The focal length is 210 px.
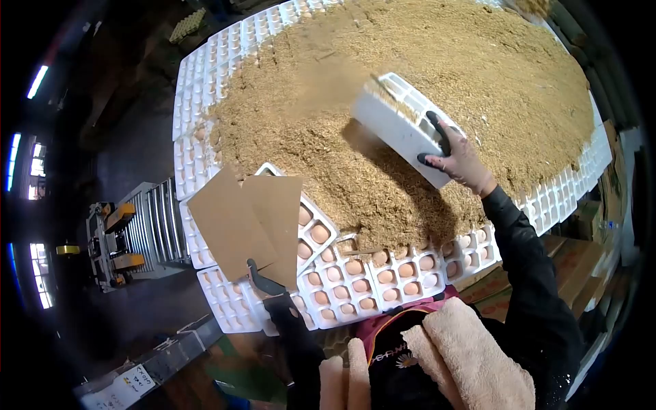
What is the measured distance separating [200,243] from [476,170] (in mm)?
785

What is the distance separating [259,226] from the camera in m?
0.428

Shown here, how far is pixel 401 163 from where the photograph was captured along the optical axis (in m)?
0.471

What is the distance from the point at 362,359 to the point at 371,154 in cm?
41.4

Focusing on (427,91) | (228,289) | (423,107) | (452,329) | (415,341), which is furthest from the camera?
(228,289)

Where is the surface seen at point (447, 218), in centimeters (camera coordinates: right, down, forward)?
(28.3, 4.7, 44.3)

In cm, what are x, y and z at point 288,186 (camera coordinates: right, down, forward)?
(-7.9, -2.3, 40.4)

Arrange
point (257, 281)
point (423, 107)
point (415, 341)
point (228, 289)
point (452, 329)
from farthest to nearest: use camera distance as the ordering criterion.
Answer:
point (228, 289) → point (257, 281) → point (423, 107) → point (415, 341) → point (452, 329)

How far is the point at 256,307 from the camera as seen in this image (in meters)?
0.553

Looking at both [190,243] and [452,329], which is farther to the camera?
[190,243]

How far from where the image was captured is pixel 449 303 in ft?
0.673

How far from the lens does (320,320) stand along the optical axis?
1.725ft

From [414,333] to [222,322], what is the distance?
67.0 cm

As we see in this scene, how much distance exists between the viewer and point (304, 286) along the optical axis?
0.530m

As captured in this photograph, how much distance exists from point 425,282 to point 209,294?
0.698 m

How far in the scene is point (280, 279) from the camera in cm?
43.5

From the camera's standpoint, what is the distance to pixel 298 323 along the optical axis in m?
0.415

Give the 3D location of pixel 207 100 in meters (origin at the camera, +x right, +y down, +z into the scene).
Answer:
(-0.460, -0.370, 0.631)

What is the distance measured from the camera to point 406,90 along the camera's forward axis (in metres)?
0.408

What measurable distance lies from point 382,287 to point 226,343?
25.98 inches

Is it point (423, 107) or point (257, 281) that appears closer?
point (423, 107)

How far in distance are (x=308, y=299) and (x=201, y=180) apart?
0.514 meters

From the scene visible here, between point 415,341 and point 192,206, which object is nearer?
point 415,341
